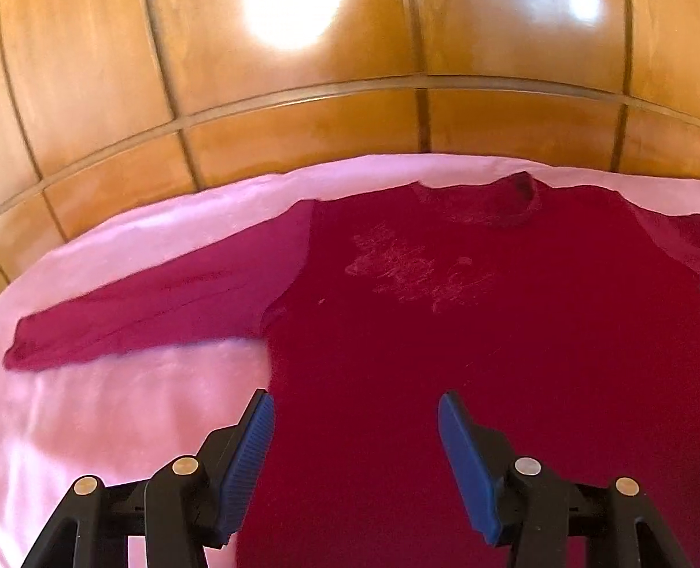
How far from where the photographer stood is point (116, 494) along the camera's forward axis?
0.207 feet

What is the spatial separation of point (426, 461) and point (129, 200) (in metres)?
0.667

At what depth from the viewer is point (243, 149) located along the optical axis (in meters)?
0.542

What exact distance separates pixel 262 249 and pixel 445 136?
0.359 metres

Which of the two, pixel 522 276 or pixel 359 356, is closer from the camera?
pixel 359 356

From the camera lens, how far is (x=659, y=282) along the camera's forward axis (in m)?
0.244

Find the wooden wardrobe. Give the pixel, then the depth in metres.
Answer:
(357, 68), 0.461 metres

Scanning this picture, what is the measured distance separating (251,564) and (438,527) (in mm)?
95

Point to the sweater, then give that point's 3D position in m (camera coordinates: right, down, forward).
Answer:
(473,340), at (0.086, 0.039, 0.235)

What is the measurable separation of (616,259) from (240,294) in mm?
356

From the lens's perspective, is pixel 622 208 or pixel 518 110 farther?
pixel 518 110

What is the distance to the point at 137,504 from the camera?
6.2 centimetres

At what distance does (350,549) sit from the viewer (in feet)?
0.446

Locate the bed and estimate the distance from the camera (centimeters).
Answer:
[86,415], 22.5 centimeters

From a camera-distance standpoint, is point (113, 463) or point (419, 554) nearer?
point (419, 554)

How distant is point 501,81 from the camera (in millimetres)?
456

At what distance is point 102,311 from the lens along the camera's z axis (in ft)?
1.029

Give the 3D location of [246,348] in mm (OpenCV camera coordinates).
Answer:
(-82, 51, 271)

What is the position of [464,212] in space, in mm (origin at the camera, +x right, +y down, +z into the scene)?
(121, -76, 358)

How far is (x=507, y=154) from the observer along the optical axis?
53.2 cm
